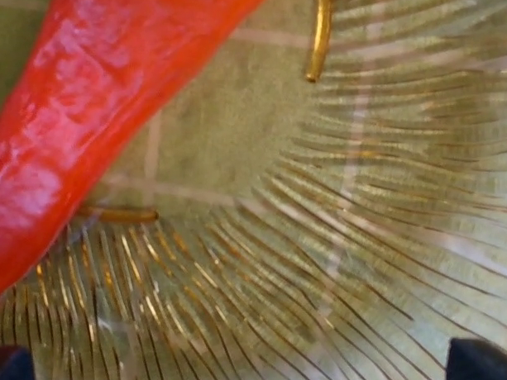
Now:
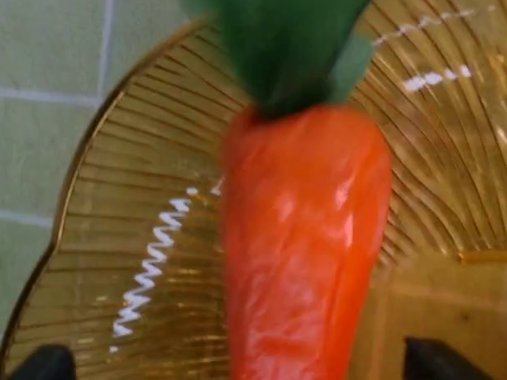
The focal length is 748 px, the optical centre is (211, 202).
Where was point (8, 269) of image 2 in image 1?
out of view
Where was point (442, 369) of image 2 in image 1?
on the gripper
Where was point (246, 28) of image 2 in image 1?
out of view
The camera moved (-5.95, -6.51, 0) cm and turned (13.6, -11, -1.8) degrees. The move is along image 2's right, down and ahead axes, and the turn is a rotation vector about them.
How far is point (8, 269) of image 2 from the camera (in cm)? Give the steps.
In image 1: out of view, so can't triangulate
Depth ≈ 24.2 cm
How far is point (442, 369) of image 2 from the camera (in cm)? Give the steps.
In image 1: it moves with the camera, so can't triangulate
Depth ≈ 10.1 cm
